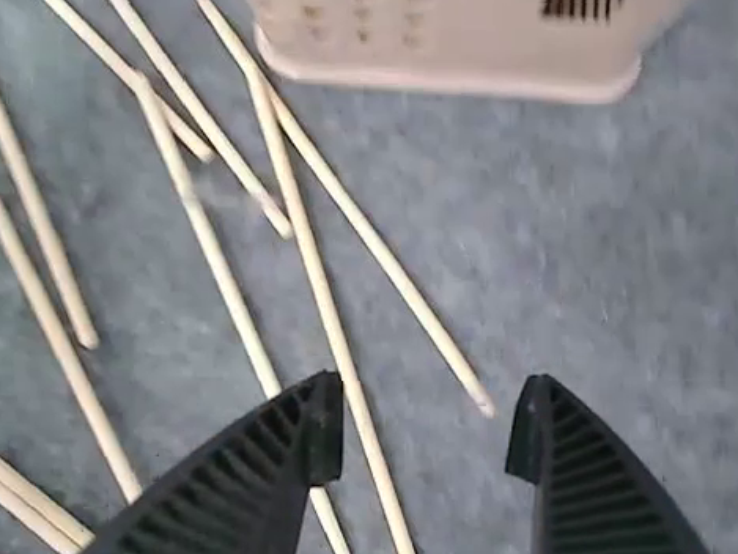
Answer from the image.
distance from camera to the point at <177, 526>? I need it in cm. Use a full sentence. Seen from the camera, the point at <177, 526> lies at a depth of 9.2 cm.
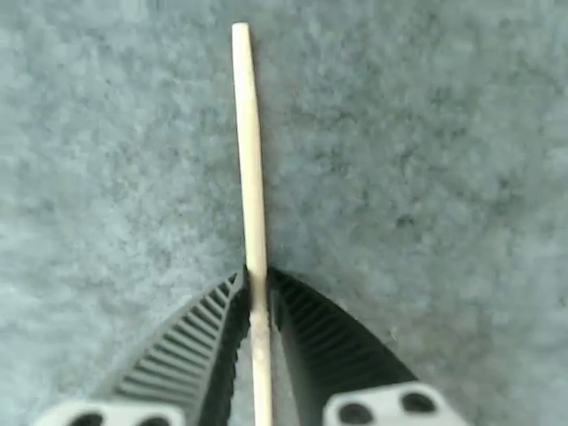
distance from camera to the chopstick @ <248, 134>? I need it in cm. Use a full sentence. Seen from the camera, the chopstick @ <248, 134> lies at a depth of 10.6 cm.
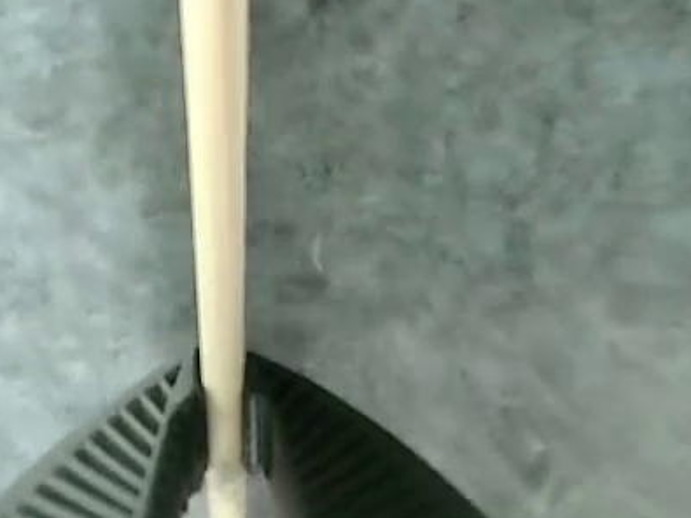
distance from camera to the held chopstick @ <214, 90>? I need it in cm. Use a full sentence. Seen from the camera, the held chopstick @ <214, 90> lies at a depth of 9.3 cm.
